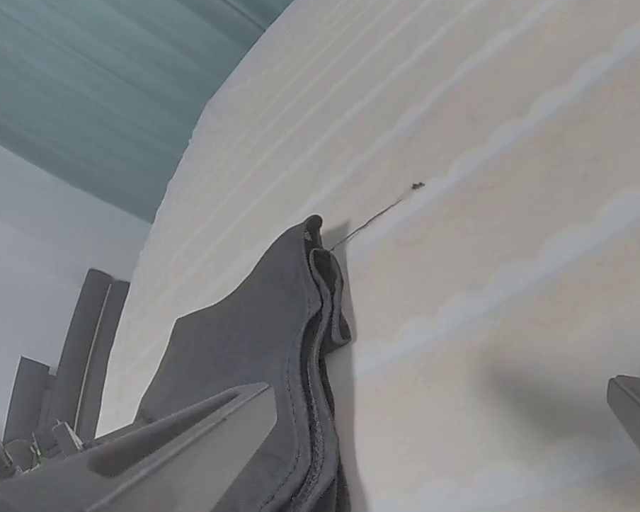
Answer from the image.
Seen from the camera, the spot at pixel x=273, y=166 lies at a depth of 43.6 centimeters.
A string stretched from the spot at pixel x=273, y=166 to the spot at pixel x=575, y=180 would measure 35.7 centimeters.
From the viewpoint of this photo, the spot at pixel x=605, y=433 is 9.0 centimeters away.
